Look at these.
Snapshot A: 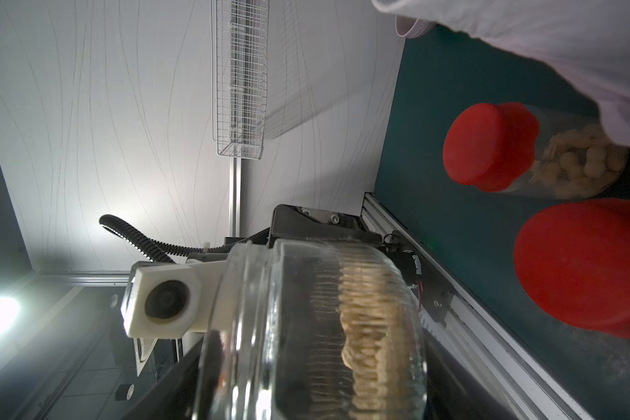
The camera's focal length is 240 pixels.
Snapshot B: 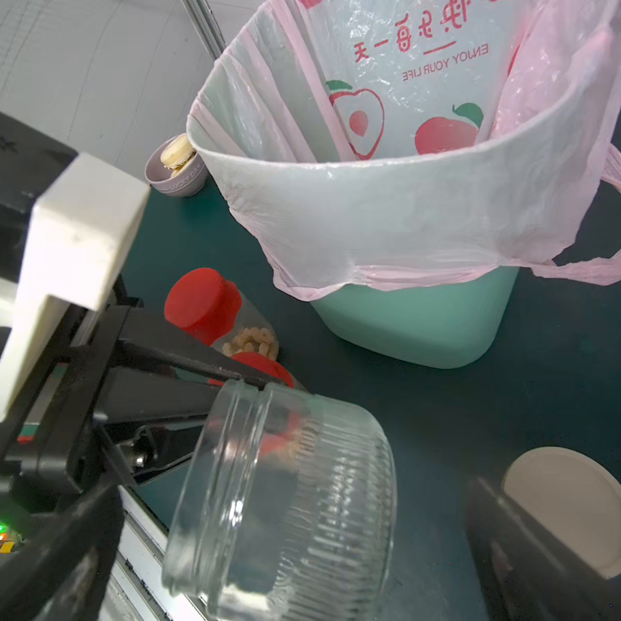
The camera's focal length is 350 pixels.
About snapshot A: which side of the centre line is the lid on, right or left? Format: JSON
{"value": "right"}
